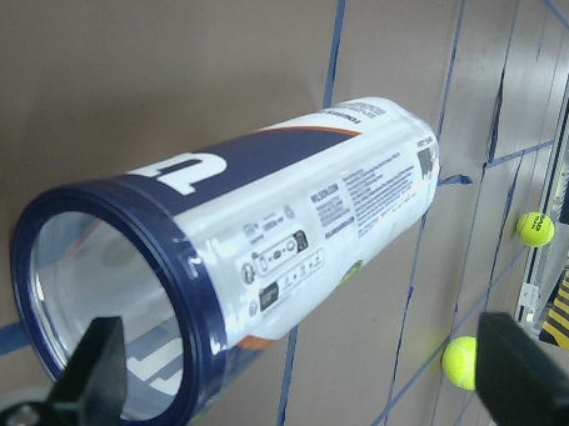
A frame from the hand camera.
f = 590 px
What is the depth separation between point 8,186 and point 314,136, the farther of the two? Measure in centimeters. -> Roughly 5.1 cm
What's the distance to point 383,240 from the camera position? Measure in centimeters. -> Roughly 25.4 cm
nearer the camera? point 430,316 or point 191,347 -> Point 191,347
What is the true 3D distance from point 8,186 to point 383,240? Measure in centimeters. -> Roughly 15.1 cm
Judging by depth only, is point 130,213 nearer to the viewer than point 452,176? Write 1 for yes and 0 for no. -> 1
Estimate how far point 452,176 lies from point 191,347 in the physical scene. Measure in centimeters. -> Roughly 51.9 cm
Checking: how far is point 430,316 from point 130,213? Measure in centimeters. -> Roughly 58.9 cm
